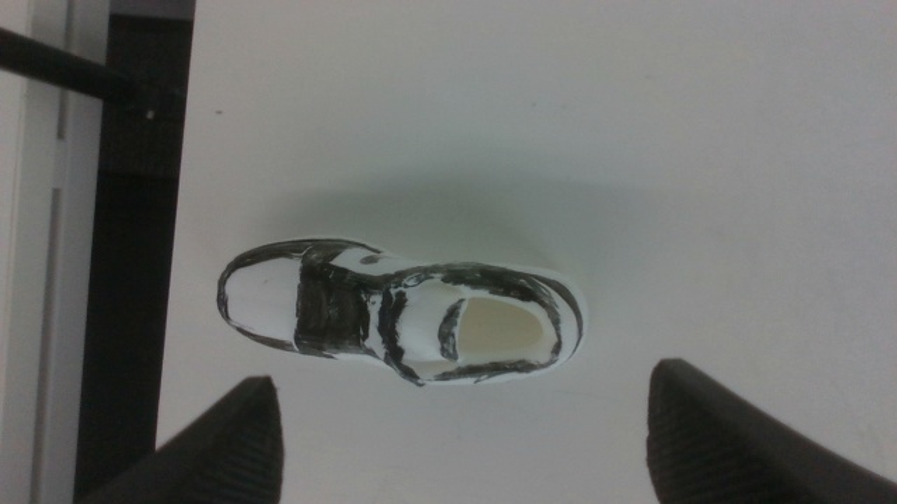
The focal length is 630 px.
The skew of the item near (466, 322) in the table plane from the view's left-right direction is 6°.
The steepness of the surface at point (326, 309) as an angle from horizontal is 22°.
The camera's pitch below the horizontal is 83°.
